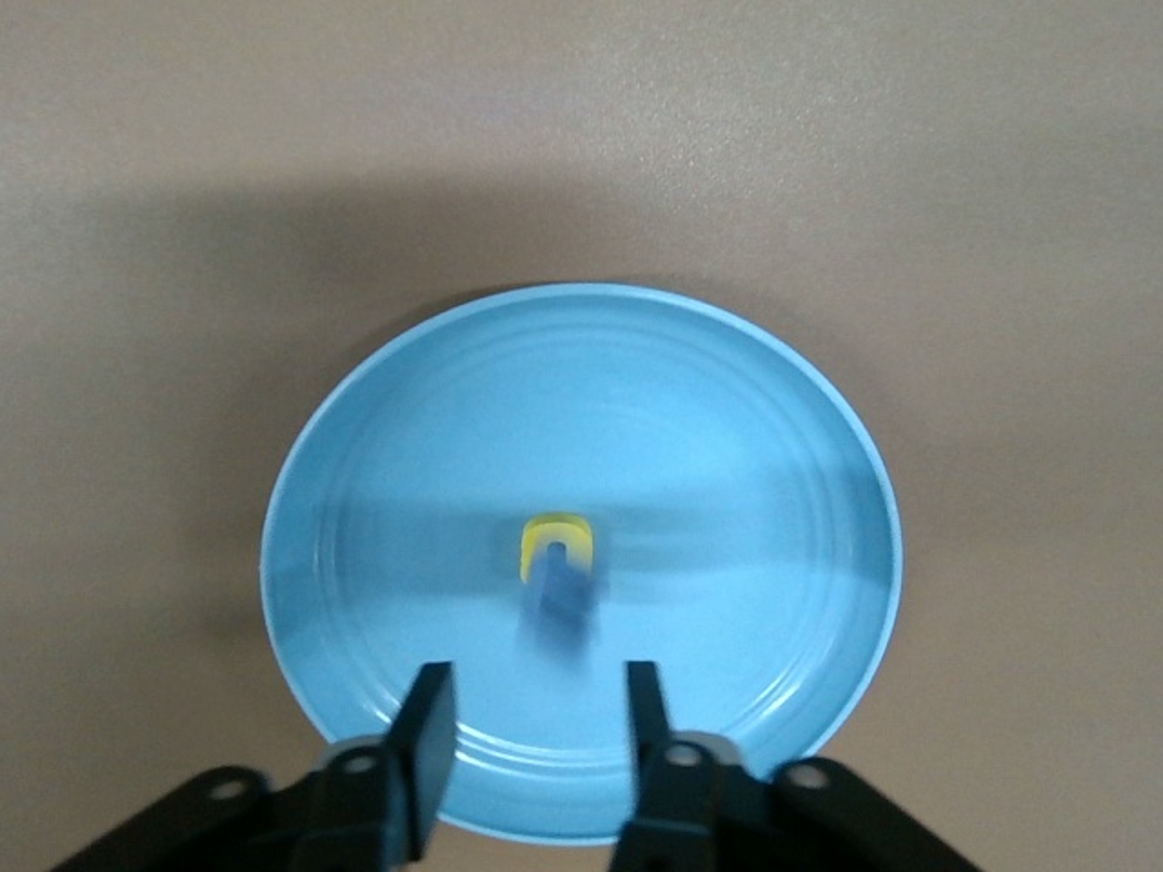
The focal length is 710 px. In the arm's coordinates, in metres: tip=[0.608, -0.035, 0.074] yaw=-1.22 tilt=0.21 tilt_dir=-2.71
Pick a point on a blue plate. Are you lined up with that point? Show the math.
Blue plate: pixel (636, 409)
Spot straight below the gripper: (545, 556)
Error right in the image: about 0.029 m
Error up in the image: about 0.047 m
Image right, in the arm's axes = (cos(yaw), sin(yaw)) = (cos(-1.22), sin(-1.22)) = (0.344, -0.939)
Image up, in the arm's axes = (-sin(yaw), cos(yaw)) = (0.939, 0.344)
Move = error right * image right + error up * image up = 0.029 * (0.344, -0.939) + 0.047 * (0.939, 0.344) = (0.054, -0.011) m
Goal = tip + move = (0.608, -0.035) + (0.054, -0.011) = (0.662, -0.046) m
Distance to move = sqrt(0.054^2 + (-0.011)^2) = 0.055 m
Lined up (within 0.02 m)? 0.055 >= 0.02, so no
